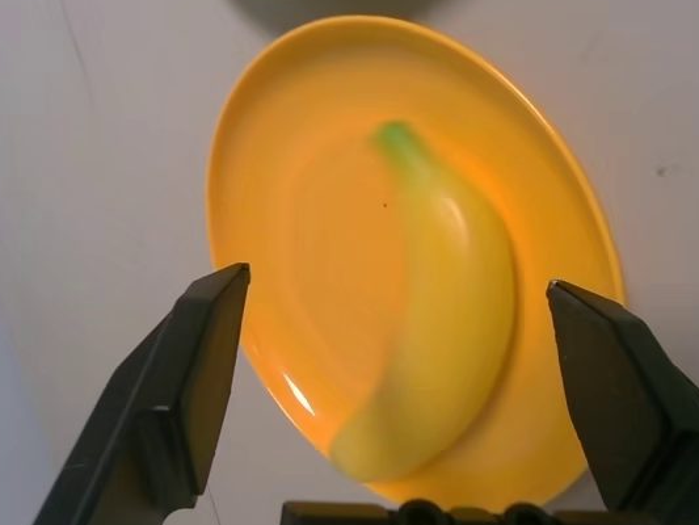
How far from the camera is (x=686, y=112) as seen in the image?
0.406 feet

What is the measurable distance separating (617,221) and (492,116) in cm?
4.8

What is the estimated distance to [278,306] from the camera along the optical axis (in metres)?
0.25

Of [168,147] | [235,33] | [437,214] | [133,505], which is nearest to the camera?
[133,505]

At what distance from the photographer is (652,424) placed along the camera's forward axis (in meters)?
0.08

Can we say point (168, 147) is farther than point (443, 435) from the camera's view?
Yes

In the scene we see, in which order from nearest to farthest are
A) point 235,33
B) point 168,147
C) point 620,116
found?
point 620,116, point 235,33, point 168,147

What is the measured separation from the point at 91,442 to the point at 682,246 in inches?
5.59

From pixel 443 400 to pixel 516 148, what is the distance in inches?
3.64

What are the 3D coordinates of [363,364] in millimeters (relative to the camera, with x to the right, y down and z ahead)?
(6, 46, 233)

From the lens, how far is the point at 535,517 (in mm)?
60

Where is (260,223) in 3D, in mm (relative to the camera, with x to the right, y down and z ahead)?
(-42, -18, 244)

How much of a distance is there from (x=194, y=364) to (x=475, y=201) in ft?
0.39

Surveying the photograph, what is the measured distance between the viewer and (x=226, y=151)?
230mm

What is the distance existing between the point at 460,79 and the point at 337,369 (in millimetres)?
143

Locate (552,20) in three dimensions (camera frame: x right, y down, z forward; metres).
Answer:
(0.056, -0.067, 0.140)

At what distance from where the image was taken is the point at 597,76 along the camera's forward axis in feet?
0.44

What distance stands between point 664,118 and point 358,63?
0.10m

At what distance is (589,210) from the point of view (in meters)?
0.14

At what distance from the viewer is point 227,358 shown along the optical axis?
10.0 centimetres

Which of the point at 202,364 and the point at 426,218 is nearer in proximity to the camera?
the point at 202,364

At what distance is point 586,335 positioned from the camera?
102 mm

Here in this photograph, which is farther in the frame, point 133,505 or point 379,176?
point 379,176
